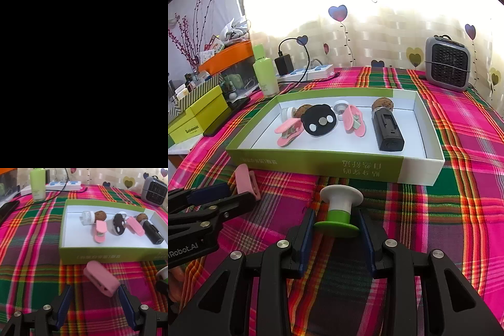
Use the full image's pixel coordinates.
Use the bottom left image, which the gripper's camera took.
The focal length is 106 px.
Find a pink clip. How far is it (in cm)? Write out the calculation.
Position in the image: (101, 281)
Endpoints: (86, 265), (115, 291)
Span in pixels = √((115 - 86)² + (291 - 265)²) = 39 px
Physical span ≈ 4.5 cm
Depth = focal length × physical span / span in pixels = 106 × 4.5 / 39 = 12.2 cm
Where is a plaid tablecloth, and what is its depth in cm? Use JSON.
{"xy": [27, 263], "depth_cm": 13.6}
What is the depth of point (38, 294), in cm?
11.4
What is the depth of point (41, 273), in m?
0.131
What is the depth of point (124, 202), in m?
0.320
